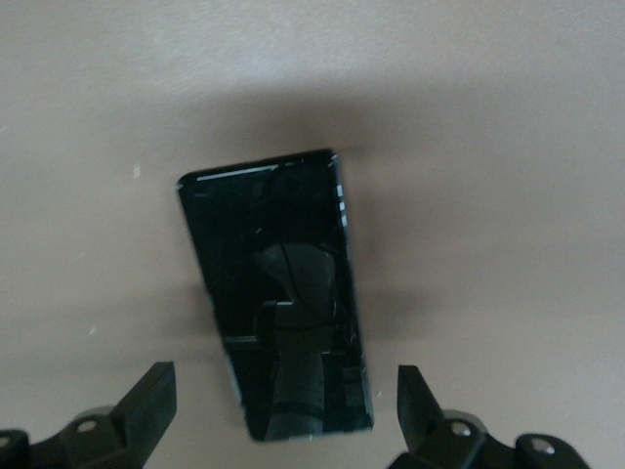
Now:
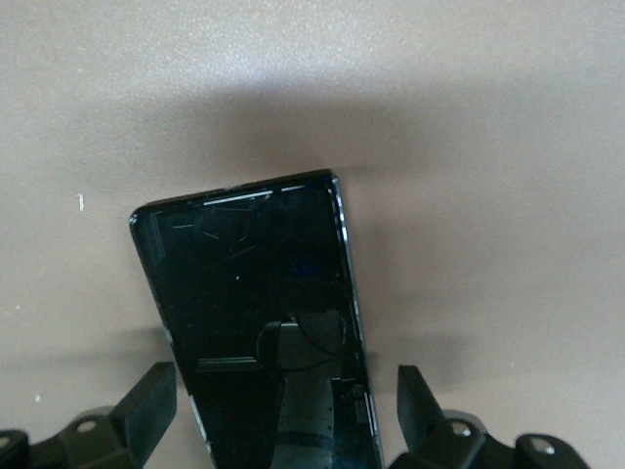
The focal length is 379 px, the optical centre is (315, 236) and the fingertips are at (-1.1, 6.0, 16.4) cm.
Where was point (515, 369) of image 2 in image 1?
[480, 319]
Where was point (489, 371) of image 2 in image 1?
[459, 320]
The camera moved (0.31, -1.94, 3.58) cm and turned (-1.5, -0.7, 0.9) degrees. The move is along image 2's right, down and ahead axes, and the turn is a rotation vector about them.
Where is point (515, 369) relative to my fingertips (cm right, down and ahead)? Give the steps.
In image 1: (480, 319)
Lens distortion: small
Corrected for the turn = (480, 319) rotated by (1.5, 0.7, -0.9) degrees = (486, 306)
Parallax in y = 306 - 369 = -63 px
Pixels from centre = 306 - 236 = 70 px
Depth = (focal length × move down - pixels from centre × move ahead) / parallax = (379 × (-1.94) - 70 × 3.58) / (-63) = (-735.26 - 250.6) / (-63) = -985.86 / (-63) = 15.6 cm
Right of the camera = (x - centre x) × depth / focal length = (515 - 315) × 15.6 / 379 = 8.2 cm
Down from the camera = (y - centre y) × depth / focal length = (369 - 236) × 15.6 / 379 = 5.5 cm
From the fingertips = (right, down, depth) - fingertips = (8.2, 5.5, 15.6) - (-1.1, 6.0, 16.4) = (9.3, -0.5, -0.8) cm
Would the fingertips close on that exact spot? no
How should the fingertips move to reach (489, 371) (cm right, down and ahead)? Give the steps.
In image 1: (459, 320)
Lens distortion: small
Corrected for the turn = (459, 320) rotated by (1.5, 0.7, -0.9) degrees = (465, 308)
Parallax in y = 308 - 371 = -63 px
Pixels from centre = 308 - 236 = 72 px
Depth = (focal length × move down - pixels from centre × move ahead) / parallax = (379 × (-1.94) - 72 × 3.58) / (-63) = (-735.26 - 257.76) / (-63) = -993.02 / (-63) = 15.8 cm
Right of the camera ≈ 7.4 cm
Down from the camera ≈ 5.7 cm
From the fingertips = (right, down, depth) - fingertips = (7.4, 5.7, 15.8) - (-1.1, 6.0, 16.4) = (8.5, -0.3, -0.6) cm
Would the fingertips close on that exact spot? no
